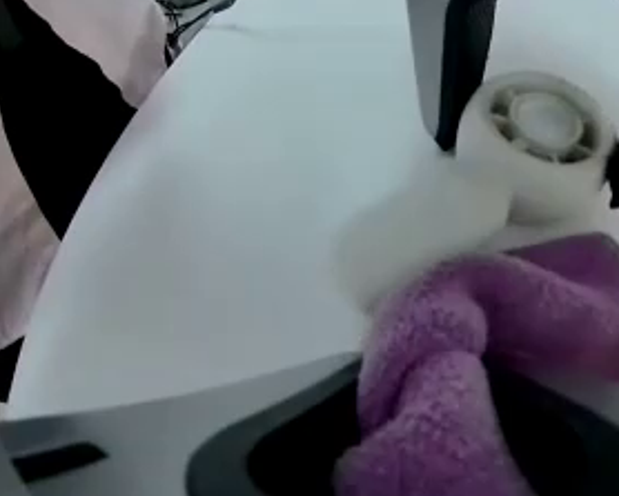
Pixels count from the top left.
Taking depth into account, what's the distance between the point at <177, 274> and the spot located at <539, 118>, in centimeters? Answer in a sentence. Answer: I get 17.3 centimeters.
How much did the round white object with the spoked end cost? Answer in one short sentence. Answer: The photo doesn't show what it cost.
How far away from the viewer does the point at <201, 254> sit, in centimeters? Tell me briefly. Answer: Around 16.0 centimeters.
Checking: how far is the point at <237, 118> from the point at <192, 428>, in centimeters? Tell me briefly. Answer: Straight line: 16.1 centimeters.
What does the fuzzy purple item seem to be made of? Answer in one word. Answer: Fabric
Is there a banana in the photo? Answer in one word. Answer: No
